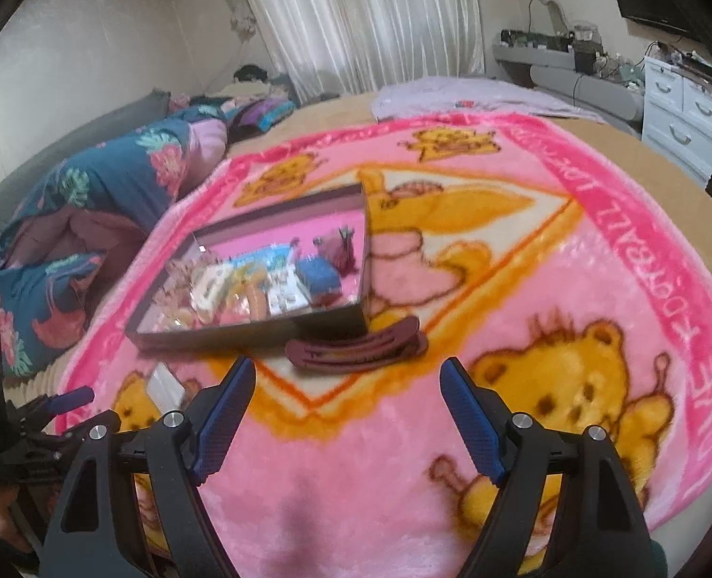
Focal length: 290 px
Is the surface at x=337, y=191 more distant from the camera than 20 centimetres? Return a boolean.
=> True
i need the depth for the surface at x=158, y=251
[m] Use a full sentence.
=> Along the camera's viewing axis, the surface at x=158, y=251 is 0.513 metres out.
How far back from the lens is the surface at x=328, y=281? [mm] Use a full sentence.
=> The surface at x=328, y=281 sits 263 millimetres from the camera.
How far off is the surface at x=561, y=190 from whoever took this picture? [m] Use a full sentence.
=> In this image, the depth of the surface at x=561, y=190 is roughly 0.319 metres.
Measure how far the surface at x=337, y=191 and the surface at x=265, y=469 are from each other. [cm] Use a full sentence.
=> The surface at x=337, y=191 and the surface at x=265, y=469 sit about 34.2 centimetres from each other.
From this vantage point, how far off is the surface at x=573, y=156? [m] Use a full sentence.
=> Relative to the camera, the surface at x=573, y=156 sits at a depth of 0.381 metres.
